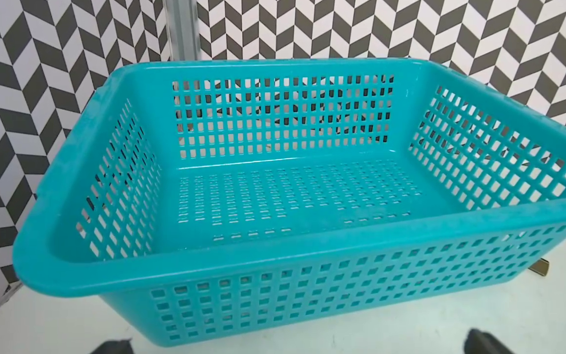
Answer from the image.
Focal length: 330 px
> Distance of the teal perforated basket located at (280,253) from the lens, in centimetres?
Its depth is about 15.5 cm.
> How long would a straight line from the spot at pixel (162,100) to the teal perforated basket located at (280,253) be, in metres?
I'd say 0.235 m.
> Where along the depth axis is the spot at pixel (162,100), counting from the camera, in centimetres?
Around 32.6 cm.
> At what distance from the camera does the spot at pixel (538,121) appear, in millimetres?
The camera is 277 mm from the spot at pixel (538,121).
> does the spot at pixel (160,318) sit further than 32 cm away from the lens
No
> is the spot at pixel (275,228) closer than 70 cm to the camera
Yes
